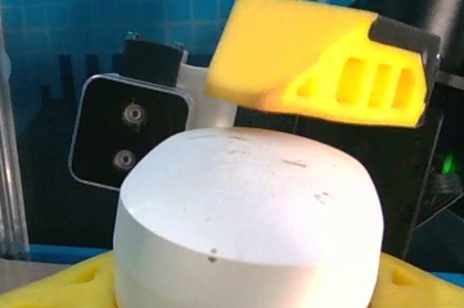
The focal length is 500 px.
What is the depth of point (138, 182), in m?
0.08
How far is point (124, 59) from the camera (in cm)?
19.3
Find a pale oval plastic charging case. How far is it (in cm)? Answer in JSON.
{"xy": [249, 231], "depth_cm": 6.9}
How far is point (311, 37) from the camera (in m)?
0.10
